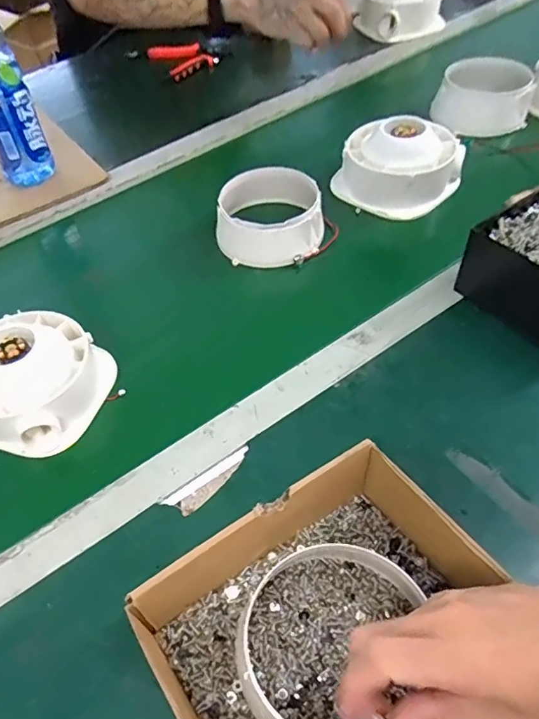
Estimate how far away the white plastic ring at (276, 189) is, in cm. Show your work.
Endpoints: (216, 220), (324, 221)
Physical span ≈ 12.8 cm
Span in pixels = √((324 − 216)² + (221 − 220)²) = 108 px
Focal length ≈ 510 px
Depth = focal length × physical span / span in pixels = 510 × 12.8 / 108 = 60.4 cm
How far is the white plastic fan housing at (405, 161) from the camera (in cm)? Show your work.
Endpoints: (331, 179), (461, 179)
Physical span ≈ 15.9 cm
Span in pixels = 461 − 331 = 130 px
Depth = focal length × physical span / span in pixels = 510 × 15.9 / 130 = 62.4 cm
